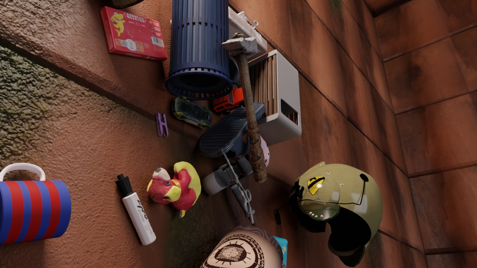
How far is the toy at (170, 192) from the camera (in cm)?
64.4
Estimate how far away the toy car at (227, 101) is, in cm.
82.3
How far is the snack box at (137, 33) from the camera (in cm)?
69.2
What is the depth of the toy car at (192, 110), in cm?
75.0
